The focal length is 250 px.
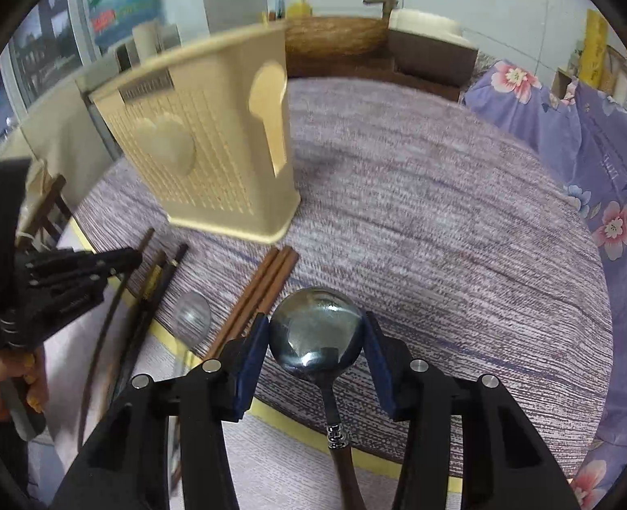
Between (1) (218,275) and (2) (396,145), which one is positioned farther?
(2) (396,145)

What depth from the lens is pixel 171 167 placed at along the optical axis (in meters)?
0.151

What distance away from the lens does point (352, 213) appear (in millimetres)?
212

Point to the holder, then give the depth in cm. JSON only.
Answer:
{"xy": [209, 155], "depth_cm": 13.3}

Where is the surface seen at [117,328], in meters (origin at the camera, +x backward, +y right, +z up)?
(-0.164, -0.174, -0.066)

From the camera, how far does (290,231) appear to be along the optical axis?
20.7 centimetres

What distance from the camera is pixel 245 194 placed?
159 mm

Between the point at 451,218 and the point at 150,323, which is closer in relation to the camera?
the point at 150,323

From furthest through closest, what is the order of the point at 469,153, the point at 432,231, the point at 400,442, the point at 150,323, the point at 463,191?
the point at 469,153
the point at 463,191
the point at 432,231
the point at 150,323
the point at 400,442

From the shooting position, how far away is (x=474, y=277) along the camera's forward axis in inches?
6.60

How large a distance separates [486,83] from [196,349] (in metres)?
0.743

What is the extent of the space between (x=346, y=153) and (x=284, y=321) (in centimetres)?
21.7

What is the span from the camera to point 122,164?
0.321m

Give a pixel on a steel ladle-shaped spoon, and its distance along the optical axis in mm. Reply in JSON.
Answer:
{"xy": [316, 338], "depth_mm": 100}

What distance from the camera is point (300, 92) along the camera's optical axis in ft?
1.259

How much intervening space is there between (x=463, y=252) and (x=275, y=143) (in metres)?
0.168

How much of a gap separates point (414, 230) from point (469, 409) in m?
0.160

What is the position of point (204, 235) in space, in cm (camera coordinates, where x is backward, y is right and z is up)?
(-21.2, -9.9, 1.8)

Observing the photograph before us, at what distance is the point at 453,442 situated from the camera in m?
0.105
